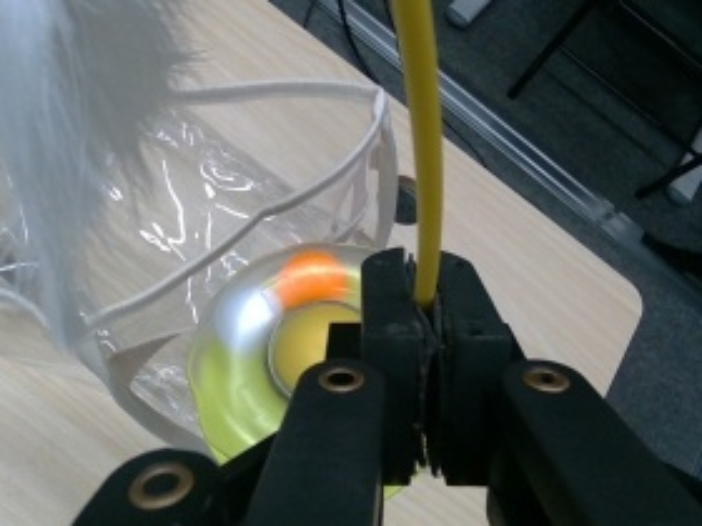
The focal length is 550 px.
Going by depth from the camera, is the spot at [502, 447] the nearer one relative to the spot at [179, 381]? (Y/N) Y.
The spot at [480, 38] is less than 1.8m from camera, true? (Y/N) Y.
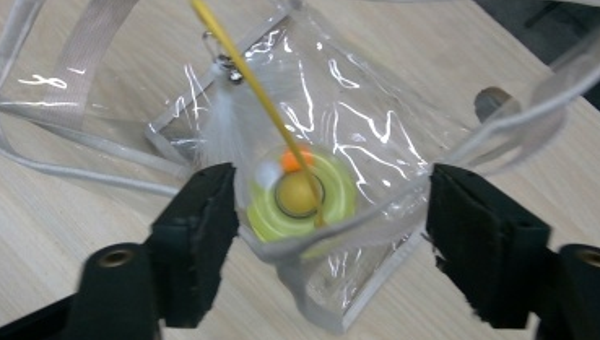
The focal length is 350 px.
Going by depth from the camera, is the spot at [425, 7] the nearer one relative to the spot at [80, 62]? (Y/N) N.
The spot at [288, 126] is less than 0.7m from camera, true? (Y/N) Y.
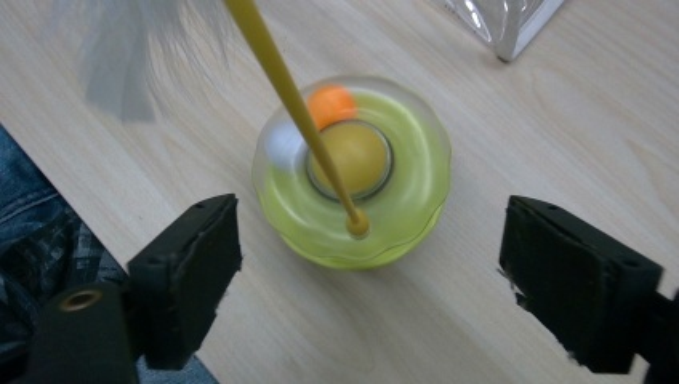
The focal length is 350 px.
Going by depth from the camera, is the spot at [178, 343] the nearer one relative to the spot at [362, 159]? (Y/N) Y.
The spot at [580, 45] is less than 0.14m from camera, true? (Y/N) N.
